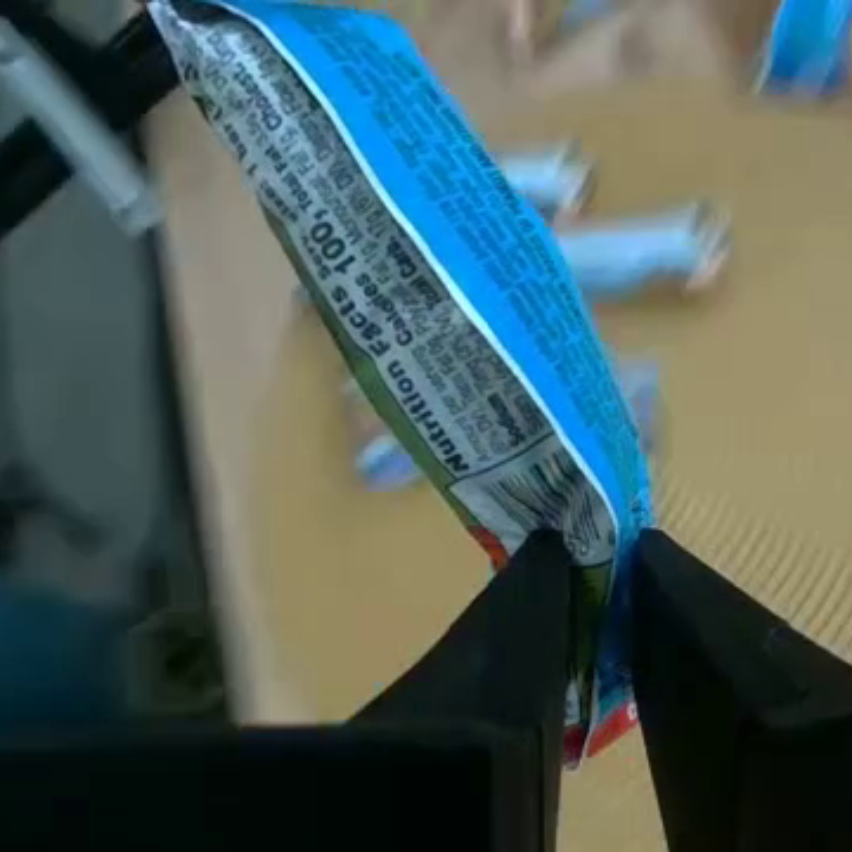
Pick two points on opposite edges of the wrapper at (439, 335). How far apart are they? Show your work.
Actual size ≈ 3.3 cm
Opposite edges: (357, 383), (565, 264)
Apparent size = √((565 − 357)² + (383 − 264)²) = 240 px
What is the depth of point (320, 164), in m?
0.096
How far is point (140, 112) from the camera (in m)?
0.578
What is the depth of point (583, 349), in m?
0.102
